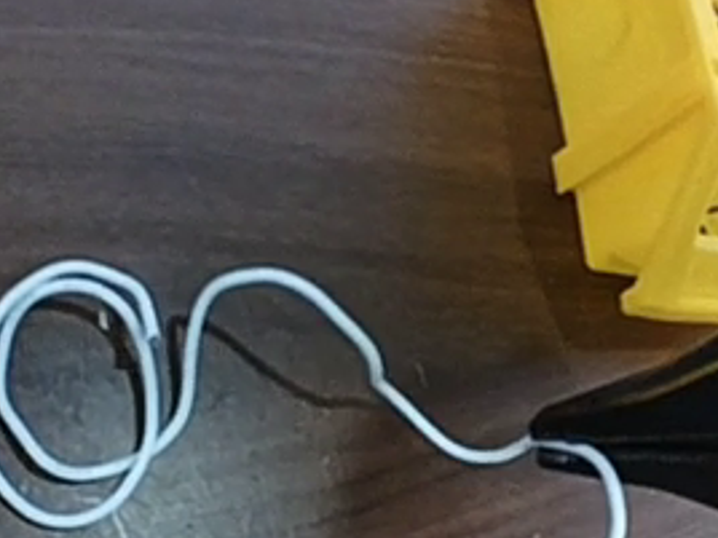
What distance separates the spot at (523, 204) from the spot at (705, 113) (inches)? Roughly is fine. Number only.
3
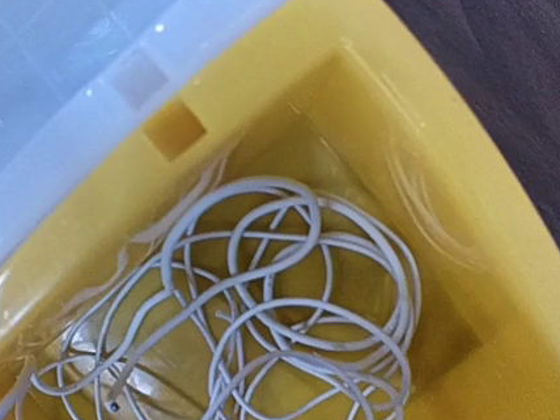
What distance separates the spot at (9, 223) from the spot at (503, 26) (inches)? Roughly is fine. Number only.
6
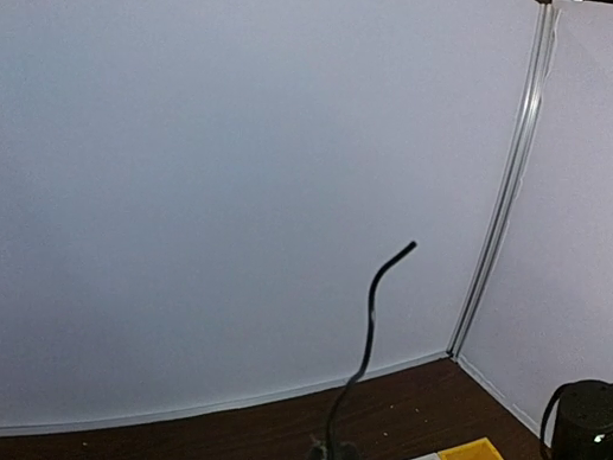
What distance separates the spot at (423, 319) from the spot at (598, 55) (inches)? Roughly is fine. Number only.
29
